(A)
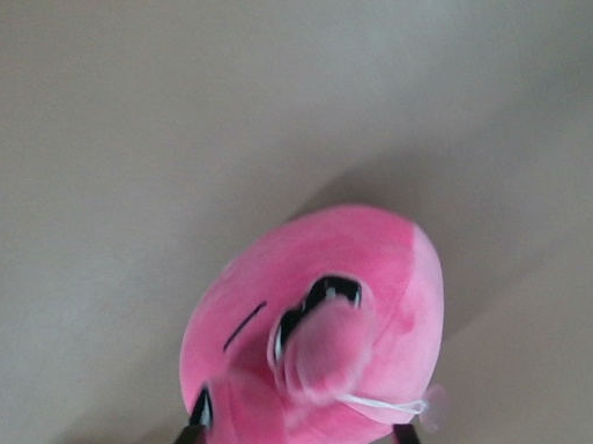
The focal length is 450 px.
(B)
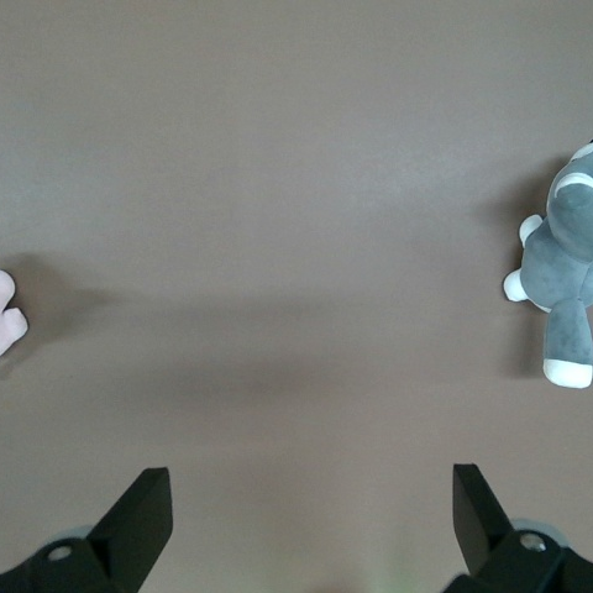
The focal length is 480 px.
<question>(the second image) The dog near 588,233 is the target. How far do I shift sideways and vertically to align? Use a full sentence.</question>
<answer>Lining the jaws up with the dog near 588,233 requires a translation of 10.3 inches to the right and 3.4 inches up.</answer>
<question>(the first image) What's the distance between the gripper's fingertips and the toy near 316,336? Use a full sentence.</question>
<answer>The distance from the fingertips to the toy near 316,336 is 1.6 inches.</answer>
